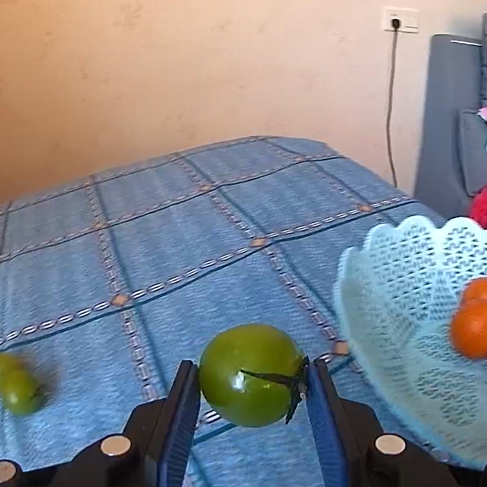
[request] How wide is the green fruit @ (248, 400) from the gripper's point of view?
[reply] 29 mm
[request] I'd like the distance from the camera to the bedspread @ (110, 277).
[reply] 320 mm
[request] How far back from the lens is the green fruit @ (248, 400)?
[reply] 110 mm
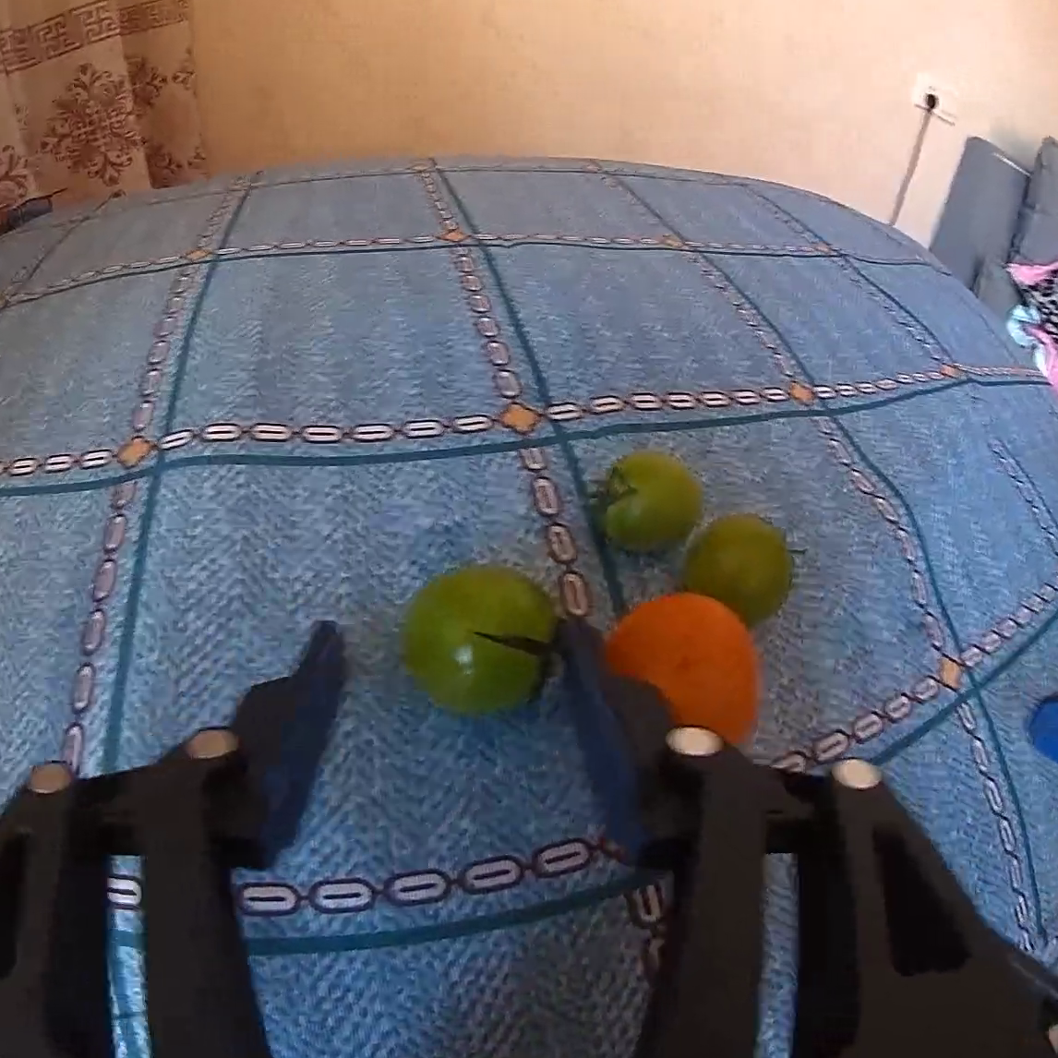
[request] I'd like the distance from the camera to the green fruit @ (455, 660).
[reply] 108 mm
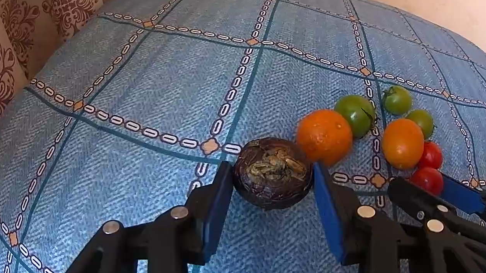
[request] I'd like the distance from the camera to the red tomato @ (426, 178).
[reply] 144 mm
